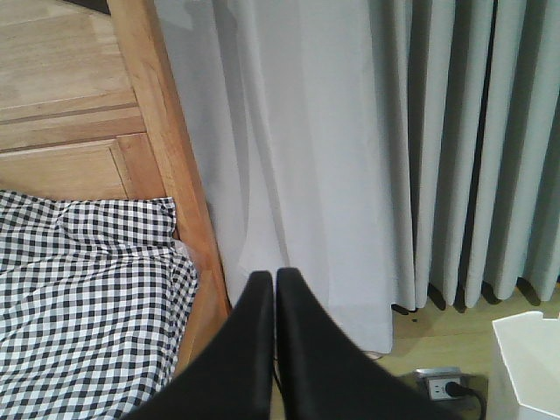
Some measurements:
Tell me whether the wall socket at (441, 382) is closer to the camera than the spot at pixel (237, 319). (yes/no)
no

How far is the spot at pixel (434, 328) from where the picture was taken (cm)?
128.1 centimetres

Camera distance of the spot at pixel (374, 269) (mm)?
1052 millimetres

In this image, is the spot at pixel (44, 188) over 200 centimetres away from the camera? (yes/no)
no

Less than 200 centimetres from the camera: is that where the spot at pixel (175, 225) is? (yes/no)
yes

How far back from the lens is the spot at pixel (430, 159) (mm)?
1056 millimetres

